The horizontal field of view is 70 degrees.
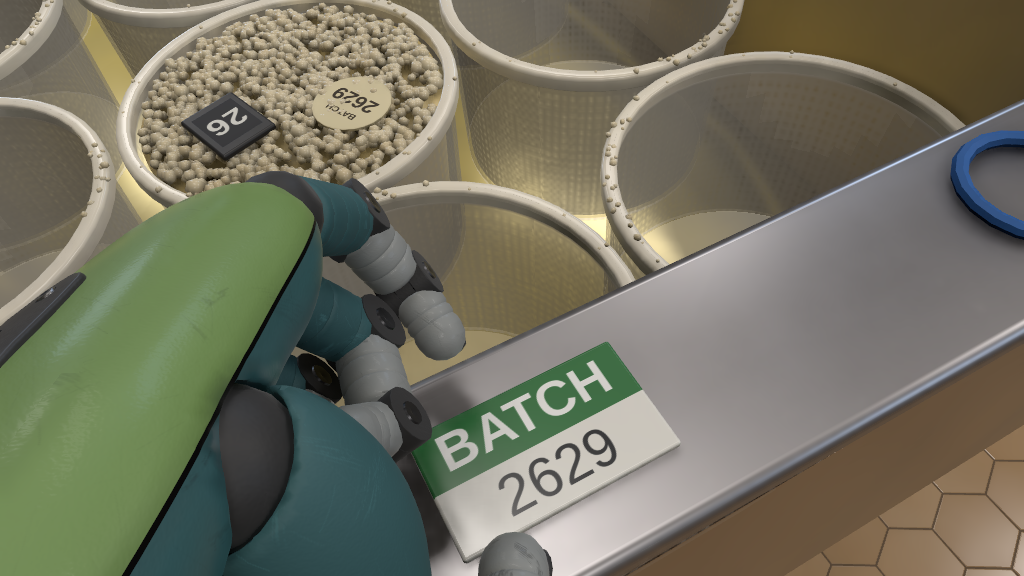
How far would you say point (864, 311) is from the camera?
237mm

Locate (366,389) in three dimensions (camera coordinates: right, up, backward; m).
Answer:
(-0.034, -0.023, -0.169)

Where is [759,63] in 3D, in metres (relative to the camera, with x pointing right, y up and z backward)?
(0.164, 0.149, -0.486)

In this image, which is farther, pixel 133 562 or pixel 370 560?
pixel 370 560

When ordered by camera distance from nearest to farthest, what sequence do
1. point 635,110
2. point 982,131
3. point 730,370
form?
point 730,370 < point 982,131 < point 635,110

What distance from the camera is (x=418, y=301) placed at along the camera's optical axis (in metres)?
0.19

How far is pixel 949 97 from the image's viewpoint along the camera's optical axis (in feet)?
1.52

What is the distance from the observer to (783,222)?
261 mm

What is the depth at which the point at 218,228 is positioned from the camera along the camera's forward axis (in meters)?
0.11

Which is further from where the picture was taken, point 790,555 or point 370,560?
point 790,555

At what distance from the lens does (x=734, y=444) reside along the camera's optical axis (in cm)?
21.3

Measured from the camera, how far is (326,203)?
0.485ft

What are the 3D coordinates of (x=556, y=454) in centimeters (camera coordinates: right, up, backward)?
(1.3, -4.8, -21.1)

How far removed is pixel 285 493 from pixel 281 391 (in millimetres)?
15

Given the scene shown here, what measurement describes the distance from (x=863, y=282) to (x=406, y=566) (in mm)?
195

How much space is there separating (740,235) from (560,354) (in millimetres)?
81

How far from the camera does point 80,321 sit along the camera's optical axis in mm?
91

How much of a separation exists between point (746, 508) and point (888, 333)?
7.2 centimetres

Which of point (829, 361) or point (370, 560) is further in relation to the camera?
point (829, 361)

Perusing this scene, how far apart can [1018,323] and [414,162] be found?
0.32 meters

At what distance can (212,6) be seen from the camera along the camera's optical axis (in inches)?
21.60

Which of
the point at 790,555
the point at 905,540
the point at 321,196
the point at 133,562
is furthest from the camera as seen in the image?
the point at 905,540

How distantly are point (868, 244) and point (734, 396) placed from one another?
0.08 metres
